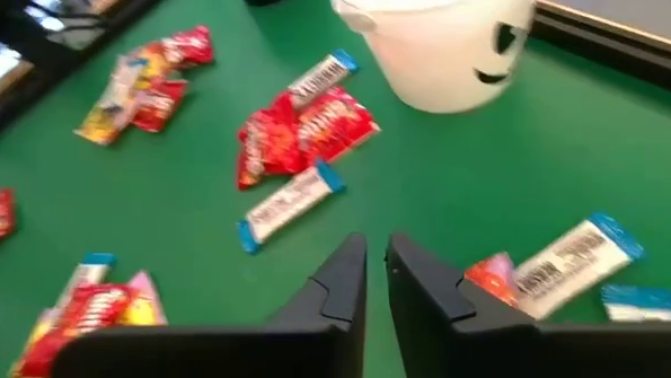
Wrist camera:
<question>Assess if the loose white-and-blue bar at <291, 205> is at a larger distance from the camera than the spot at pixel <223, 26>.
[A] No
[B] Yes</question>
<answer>A</answer>
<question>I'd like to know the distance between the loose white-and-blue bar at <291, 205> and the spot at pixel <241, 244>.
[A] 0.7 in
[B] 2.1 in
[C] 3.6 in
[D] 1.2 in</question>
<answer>B</answer>
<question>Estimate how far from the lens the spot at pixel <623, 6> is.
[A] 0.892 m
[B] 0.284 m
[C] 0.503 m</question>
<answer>B</answer>
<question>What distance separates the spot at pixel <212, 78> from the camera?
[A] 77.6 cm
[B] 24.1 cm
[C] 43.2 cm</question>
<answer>C</answer>
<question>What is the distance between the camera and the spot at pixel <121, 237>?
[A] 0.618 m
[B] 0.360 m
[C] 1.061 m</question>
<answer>B</answer>
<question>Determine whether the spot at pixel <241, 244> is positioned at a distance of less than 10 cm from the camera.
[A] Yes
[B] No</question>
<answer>B</answer>
